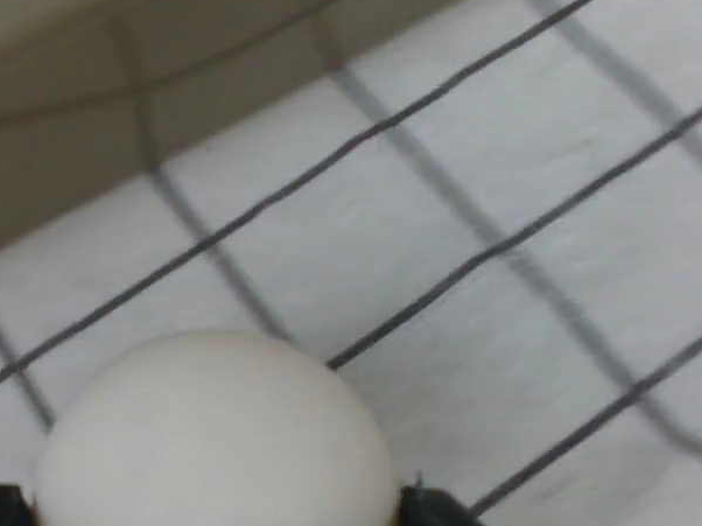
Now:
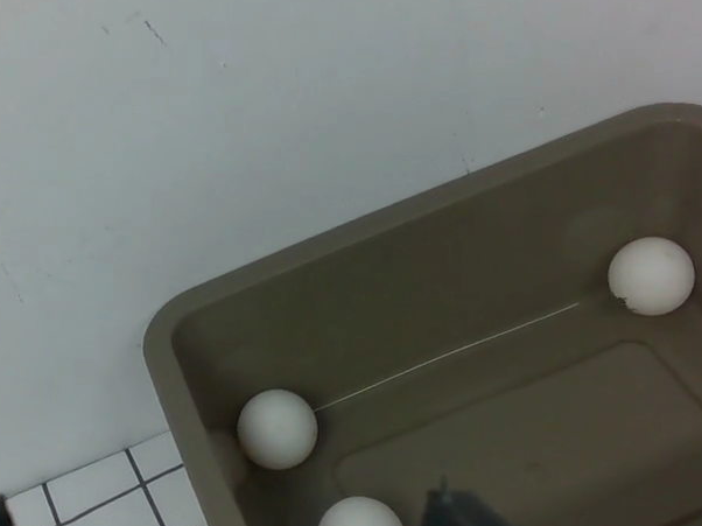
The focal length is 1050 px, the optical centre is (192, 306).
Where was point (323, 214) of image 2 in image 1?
out of view
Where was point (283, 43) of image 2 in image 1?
out of view
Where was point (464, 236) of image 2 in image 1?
out of view
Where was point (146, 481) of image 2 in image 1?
out of view
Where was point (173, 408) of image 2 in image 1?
out of view
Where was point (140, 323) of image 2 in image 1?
out of view
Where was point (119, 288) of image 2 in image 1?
out of view
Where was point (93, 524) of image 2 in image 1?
out of view
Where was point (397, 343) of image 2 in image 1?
out of view
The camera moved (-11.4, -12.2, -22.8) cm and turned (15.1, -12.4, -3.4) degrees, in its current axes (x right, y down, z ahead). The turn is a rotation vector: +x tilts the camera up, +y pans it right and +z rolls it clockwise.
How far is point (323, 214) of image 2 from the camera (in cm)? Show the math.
Same point in image 1: out of view, so can't triangulate
Depth ≈ 50.1 cm
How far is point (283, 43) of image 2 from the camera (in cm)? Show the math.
Same point in image 1: out of view, so can't triangulate
Depth ≈ 42.9 cm
